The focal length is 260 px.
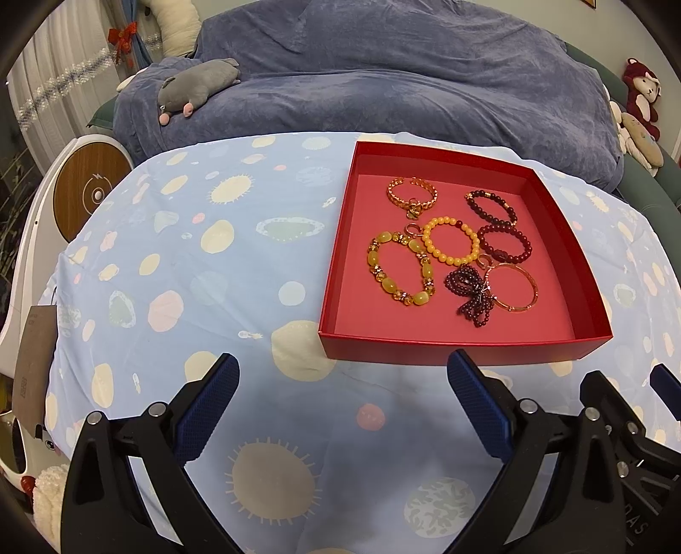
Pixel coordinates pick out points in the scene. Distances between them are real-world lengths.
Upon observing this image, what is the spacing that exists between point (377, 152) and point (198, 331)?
273 millimetres

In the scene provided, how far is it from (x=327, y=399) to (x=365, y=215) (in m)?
0.186

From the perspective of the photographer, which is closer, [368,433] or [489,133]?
[368,433]

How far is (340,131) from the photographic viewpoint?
2.411 feet

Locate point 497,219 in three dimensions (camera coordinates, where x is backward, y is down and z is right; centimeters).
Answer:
(-25.6, -6.6, 17.9)

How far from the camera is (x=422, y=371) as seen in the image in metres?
0.176

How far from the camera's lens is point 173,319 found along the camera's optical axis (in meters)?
0.208

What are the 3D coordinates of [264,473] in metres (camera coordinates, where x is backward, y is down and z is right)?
(-0.137, 0.135, -0.053)

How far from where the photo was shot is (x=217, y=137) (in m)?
0.766

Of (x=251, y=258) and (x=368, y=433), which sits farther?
(x=251, y=258)

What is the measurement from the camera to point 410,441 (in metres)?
0.148

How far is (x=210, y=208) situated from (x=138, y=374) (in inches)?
8.62

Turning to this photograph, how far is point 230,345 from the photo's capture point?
0.194 m

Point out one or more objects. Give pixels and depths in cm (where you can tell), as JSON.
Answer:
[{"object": "grey plush animal", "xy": [198, 85], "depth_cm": 71.1}, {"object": "grey tag", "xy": [32, 366]}, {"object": "blue blanket", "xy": [383, 76], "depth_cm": 76.7}, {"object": "pale blue tablecloth", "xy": [213, 277], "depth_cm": 23.5}, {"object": "round wooden disc", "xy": [87, 194]}]

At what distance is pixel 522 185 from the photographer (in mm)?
277

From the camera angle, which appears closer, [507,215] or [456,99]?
[507,215]

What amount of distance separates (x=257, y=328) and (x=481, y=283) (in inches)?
7.71

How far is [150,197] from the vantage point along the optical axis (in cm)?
33.8
